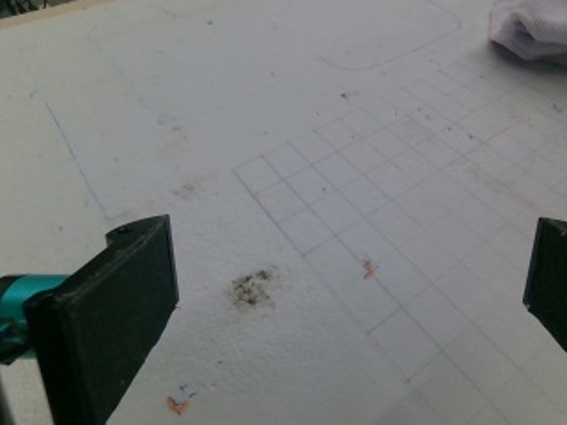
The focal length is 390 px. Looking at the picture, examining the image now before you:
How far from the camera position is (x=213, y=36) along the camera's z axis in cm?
32.4

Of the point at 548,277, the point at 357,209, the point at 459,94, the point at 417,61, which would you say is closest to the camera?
the point at 548,277

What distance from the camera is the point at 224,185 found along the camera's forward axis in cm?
21.8

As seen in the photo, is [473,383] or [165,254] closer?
[165,254]

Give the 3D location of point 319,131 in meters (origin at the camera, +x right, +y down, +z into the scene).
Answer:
(0.023, -0.051, 0.242)

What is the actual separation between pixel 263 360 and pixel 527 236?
143mm

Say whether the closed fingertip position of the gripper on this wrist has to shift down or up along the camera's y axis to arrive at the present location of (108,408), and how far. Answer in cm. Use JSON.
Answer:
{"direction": "down", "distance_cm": 2.6}

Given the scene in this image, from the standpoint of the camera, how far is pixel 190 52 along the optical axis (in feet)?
1.01

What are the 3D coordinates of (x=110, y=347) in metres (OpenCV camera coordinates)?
(-0.030, 0.024, 0.069)

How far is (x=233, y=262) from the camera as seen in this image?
186 millimetres

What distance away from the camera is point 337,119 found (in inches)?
9.83

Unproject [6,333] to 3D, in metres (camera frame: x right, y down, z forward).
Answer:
(-0.047, 0.021, 0.069)

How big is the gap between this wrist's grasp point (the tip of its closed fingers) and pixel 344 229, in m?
0.08

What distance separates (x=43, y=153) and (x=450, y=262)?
24.1 cm

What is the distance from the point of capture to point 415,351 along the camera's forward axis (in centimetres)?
15.4

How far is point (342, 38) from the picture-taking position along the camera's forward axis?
1.033 ft

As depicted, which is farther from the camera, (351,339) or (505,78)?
(505,78)

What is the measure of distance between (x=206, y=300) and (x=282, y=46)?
0.22m

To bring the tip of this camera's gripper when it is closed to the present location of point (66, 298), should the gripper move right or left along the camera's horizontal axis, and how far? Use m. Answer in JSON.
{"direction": "left", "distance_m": 0.051}

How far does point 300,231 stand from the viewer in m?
0.20

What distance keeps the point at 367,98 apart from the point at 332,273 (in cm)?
14.1

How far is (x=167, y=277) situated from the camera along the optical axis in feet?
0.31

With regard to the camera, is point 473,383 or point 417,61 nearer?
point 473,383

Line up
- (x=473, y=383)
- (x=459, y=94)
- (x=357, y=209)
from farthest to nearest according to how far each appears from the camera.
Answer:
(x=459, y=94)
(x=357, y=209)
(x=473, y=383)

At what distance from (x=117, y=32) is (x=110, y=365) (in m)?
0.34

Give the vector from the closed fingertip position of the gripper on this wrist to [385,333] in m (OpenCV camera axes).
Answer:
(0.025, 0.044, 0.048)

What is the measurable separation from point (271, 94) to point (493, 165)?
15.1 centimetres
